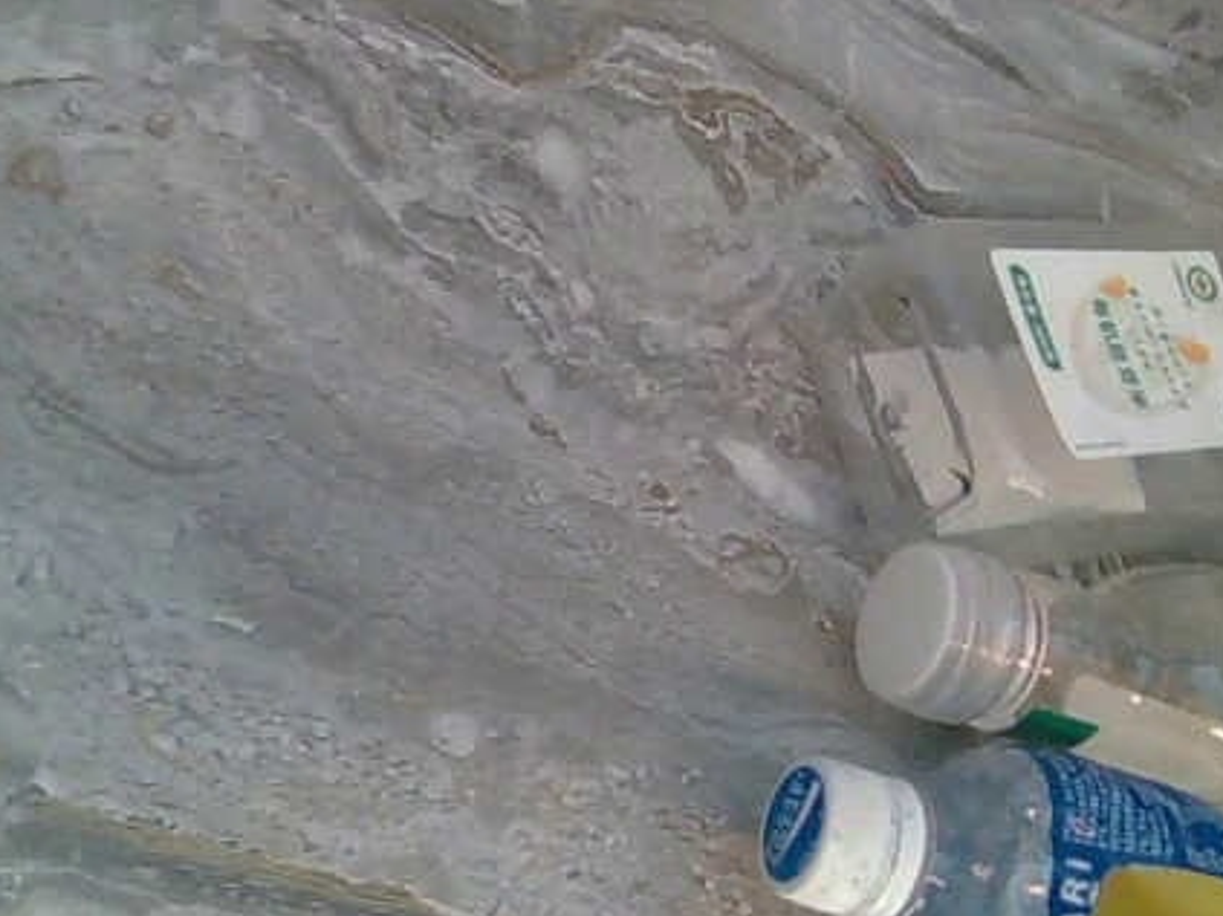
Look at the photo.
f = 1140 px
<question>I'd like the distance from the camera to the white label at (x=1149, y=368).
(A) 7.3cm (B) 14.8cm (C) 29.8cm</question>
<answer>C</answer>
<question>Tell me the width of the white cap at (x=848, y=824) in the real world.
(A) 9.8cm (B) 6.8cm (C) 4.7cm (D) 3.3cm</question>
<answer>D</answer>
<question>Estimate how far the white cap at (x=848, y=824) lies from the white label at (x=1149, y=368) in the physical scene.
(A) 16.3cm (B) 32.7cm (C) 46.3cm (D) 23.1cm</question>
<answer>A</answer>
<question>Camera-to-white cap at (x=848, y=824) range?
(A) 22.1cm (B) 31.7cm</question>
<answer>A</answer>
